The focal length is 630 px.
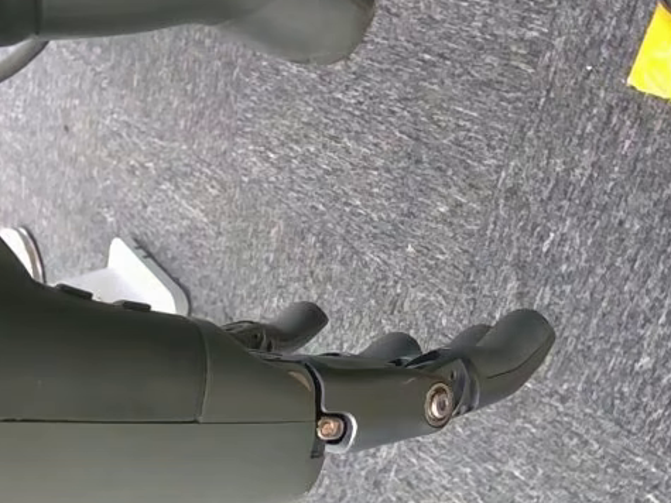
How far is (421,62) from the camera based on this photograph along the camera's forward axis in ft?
2.497

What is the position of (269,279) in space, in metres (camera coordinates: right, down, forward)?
(-0.107, 0.045, 1.059)

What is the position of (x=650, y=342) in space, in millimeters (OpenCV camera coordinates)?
(301, 87, 581)

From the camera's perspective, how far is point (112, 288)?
1337 millimetres

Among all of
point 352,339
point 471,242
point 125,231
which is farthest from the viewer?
point 125,231

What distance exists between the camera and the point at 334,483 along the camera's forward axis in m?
1.010

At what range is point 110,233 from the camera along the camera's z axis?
5.116 feet

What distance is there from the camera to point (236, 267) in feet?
3.720

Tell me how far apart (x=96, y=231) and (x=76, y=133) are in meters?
0.258

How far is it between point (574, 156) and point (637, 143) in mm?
65

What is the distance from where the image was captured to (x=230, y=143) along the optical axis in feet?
3.623

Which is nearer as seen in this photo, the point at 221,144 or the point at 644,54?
the point at 644,54

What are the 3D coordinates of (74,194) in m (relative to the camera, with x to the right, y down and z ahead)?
(-0.683, -0.151, 1.714)

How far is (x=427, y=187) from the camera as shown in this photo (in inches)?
30.35

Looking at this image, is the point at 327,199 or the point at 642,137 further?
the point at 327,199

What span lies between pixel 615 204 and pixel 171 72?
91.8 cm

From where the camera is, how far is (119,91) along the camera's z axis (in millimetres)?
1425

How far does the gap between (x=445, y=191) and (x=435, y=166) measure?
0.034m

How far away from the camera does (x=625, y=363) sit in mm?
605

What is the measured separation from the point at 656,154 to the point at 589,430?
29.2cm

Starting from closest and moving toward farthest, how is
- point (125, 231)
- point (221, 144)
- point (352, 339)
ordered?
point (352, 339), point (221, 144), point (125, 231)

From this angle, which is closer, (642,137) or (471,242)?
(642,137)

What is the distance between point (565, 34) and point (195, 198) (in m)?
0.786
